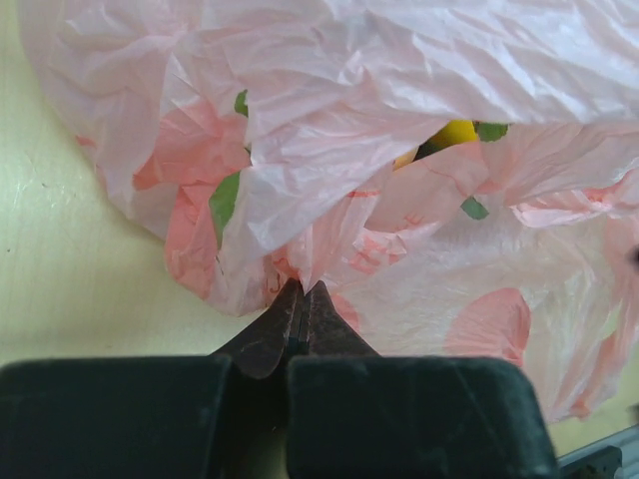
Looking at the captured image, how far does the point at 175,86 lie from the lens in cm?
13.7

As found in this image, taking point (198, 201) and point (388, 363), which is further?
point (198, 201)

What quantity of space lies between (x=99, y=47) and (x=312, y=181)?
0.108m

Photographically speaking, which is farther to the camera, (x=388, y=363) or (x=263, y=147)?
(x=263, y=147)

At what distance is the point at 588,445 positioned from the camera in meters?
0.450

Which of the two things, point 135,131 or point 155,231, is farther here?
point 155,231

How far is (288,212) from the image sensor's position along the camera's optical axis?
120 mm

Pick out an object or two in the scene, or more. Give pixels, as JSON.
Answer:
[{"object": "yellow fruit", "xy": [454, 133]}]

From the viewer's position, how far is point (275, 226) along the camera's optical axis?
122 mm

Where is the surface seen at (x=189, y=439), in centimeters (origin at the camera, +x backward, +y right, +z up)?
(-3.1, -1.1, -1.6)

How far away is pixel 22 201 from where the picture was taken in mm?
169

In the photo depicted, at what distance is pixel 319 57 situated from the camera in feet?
0.365

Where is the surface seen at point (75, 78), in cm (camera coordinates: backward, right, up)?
(-15.7, -10.1, 6.8)

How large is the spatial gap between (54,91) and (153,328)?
0.378 feet

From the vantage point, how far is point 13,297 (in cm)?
16.6

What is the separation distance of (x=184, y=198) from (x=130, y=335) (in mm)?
78

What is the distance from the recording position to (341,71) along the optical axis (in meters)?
0.111

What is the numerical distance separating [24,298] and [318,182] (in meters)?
0.144
